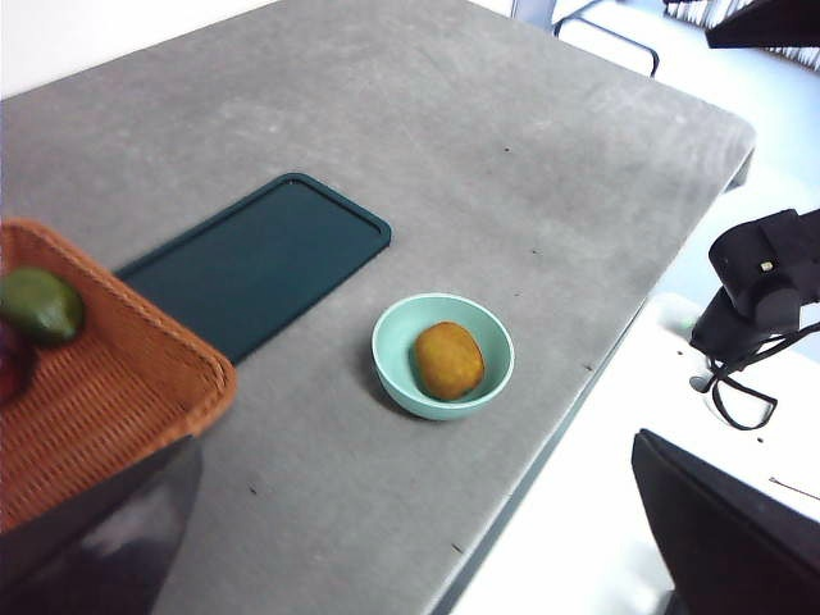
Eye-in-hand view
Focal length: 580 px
**Which way along the image's horizontal axis does the rounded orange-brown fruit at (449, 352) need to go to meet the green fruit at (41, 306)? Reply with left or right.**
left

**Does a forward translation of 0.6 metres carry the gripper's fingertips past the point level with the green fruit at (41, 306)?**
yes

**Moving 0.6 metres along the pointing direction, do the gripper's fingertips overshoot the rounded orange-brown fruit at (449, 352)?**
yes

